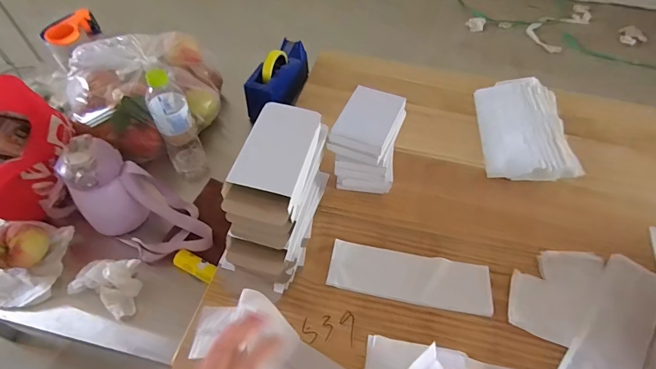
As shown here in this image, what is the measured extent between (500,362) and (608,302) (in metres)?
0.202

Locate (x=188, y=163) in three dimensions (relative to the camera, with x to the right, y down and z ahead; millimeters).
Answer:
(-285, -43, 787)

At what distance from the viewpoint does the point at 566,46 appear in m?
1.834

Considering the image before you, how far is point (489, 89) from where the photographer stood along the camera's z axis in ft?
2.833

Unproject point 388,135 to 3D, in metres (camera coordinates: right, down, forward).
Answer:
(0.094, -0.075, 0.596)

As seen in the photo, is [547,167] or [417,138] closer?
[547,167]

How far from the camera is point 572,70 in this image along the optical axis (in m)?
1.670

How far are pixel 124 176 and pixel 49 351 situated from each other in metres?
0.810

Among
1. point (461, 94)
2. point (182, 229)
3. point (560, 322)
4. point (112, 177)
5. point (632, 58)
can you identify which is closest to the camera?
point (560, 322)

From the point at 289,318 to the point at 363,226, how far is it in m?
0.197

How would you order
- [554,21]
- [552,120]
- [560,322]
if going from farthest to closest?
1. [554,21]
2. [552,120]
3. [560,322]

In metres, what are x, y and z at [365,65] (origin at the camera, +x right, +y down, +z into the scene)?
(0.093, -0.292, 0.942)

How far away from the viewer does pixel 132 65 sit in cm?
75.9

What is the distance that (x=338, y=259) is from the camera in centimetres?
60.6

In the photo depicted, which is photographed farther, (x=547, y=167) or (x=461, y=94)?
(x=461, y=94)

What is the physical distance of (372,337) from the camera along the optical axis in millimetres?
538

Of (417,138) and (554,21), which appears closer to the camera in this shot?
(417,138)

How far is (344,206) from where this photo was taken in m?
0.671

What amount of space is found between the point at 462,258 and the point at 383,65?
53.4 centimetres

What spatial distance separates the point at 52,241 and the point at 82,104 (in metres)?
0.271

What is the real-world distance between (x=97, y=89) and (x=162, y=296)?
415mm

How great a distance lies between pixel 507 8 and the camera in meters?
2.061

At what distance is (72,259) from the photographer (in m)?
0.677
